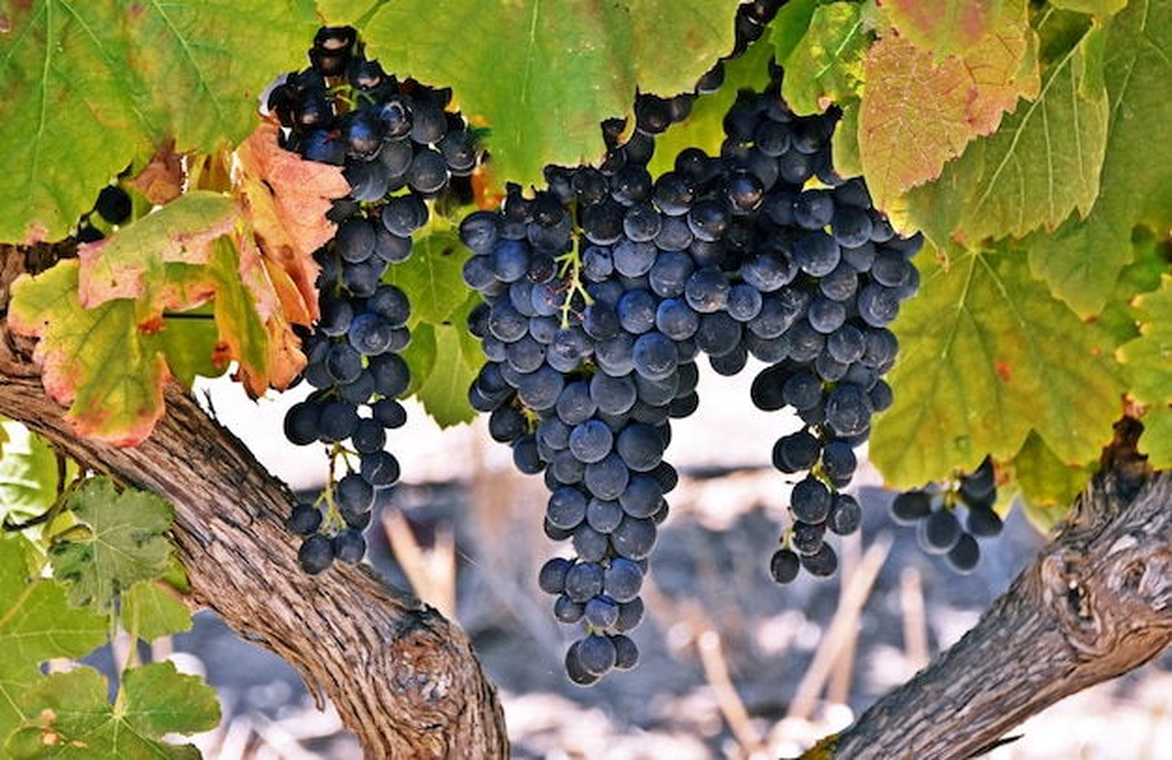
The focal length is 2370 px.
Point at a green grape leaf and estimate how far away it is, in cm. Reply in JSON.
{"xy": [141, 319], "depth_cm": 80.0}
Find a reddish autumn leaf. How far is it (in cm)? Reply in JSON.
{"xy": [289, 204], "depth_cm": 76.1}
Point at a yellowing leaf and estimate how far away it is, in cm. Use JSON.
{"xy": [993, 373], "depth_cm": 98.7}
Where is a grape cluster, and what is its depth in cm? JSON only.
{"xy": [663, 309], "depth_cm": 77.0}
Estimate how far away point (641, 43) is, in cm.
73.5
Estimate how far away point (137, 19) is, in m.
0.755
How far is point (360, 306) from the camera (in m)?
0.806
